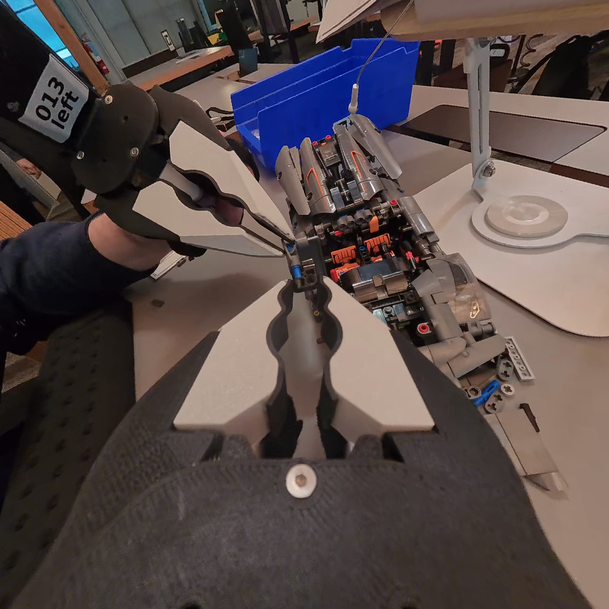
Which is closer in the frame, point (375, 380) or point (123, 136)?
point (375, 380)

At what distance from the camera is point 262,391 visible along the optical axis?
7.1 cm

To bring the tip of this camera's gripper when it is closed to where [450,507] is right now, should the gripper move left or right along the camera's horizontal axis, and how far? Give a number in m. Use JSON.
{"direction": "right", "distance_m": 0.026}

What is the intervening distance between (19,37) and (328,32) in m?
0.27

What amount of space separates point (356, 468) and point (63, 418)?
0.963 ft

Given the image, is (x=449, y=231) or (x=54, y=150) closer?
(x=449, y=231)

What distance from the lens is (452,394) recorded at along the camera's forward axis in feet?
0.23

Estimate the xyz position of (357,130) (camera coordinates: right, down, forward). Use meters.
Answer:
(0.056, -0.181, 0.267)

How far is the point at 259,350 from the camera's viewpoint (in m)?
0.09

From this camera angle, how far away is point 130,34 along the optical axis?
4.92 meters

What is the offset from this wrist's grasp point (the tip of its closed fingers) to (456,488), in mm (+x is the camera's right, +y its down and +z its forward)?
(30, 52, -100)

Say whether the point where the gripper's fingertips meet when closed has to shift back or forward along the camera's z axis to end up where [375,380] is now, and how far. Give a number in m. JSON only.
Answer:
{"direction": "back", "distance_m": 0.077}

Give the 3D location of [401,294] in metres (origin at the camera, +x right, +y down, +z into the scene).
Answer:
(0.075, -0.008, 0.196)

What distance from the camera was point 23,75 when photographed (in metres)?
0.13

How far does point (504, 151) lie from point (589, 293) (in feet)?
0.81

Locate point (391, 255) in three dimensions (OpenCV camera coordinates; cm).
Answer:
(7.6, -4.3, 22.4)

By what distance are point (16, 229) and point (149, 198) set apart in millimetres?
622

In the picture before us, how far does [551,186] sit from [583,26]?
0.590 feet

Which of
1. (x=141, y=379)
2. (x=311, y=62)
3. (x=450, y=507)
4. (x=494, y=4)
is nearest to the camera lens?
(x=450, y=507)

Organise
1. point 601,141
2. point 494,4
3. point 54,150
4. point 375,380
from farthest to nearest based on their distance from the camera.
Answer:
point 54,150 → point 601,141 → point 494,4 → point 375,380

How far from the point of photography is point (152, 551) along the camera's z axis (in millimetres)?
41

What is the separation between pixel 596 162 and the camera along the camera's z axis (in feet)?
0.91

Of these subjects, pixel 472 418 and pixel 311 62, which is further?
pixel 311 62

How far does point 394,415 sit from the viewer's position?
66mm

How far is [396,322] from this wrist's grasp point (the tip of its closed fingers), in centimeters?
7.9

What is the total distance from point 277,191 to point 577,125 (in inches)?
16.10

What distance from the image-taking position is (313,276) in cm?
14.9
